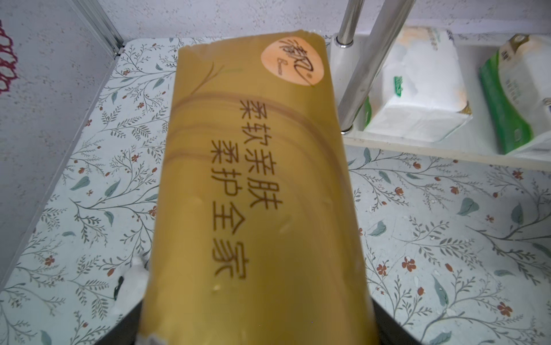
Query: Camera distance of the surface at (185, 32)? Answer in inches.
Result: 18.5 inches
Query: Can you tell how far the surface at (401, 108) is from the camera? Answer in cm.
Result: 20.2 centimeters
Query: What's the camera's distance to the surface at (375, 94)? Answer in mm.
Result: 222 millimeters
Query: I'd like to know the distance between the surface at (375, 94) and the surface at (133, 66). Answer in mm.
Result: 486 millimeters
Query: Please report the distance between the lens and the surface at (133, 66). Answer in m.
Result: 0.431 meters
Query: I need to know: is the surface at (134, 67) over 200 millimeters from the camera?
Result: Yes
